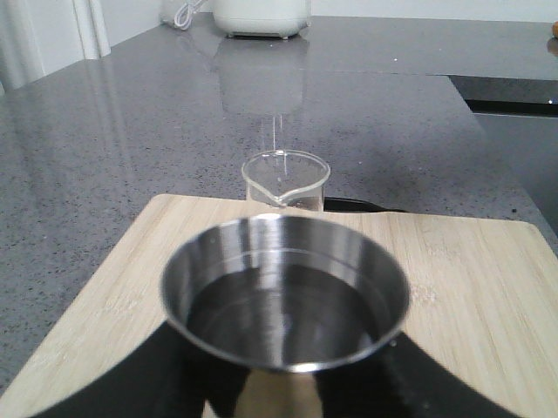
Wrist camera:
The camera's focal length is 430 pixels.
In this picture, how far from the camera is the spot at column 451, row 16?
The spot at column 451, row 16 sits about 46.8in away.
Which is the closer of the two, the spot at column 66, row 113 or the spot at column 90, row 142?
The spot at column 90, row 142 is closest.
Compare the depth of the spot at column 263, row 132 and the spot at column 31, row 274. Which is farther?
Looks like the spot at column 263, row 132.
How far off is the spot at column 451, row 16 from the spot at column 31, row 274?
I'd say 48.4in.
Identify the one closer to the camera: the spot at column 218, row 112 or the spot at column 321, row 29.
The spot at column 218, row 112 is in front.
